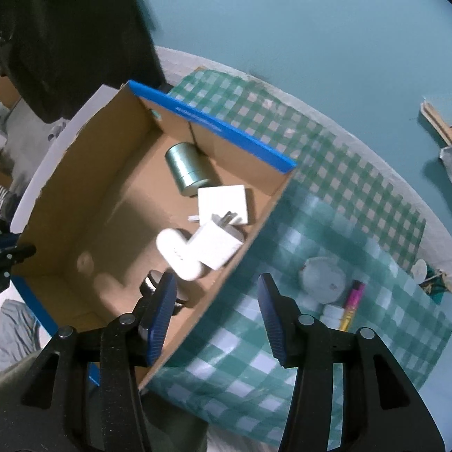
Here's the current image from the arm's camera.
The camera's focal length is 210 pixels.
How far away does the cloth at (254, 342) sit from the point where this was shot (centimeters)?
26.2 centimeters.
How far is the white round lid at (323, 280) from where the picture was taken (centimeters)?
25.0 centimeters.
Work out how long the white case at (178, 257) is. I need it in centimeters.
7.3 centimeters.
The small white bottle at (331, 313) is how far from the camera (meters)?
0.237 meters.
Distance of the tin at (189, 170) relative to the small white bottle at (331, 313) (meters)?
0.263 meters.
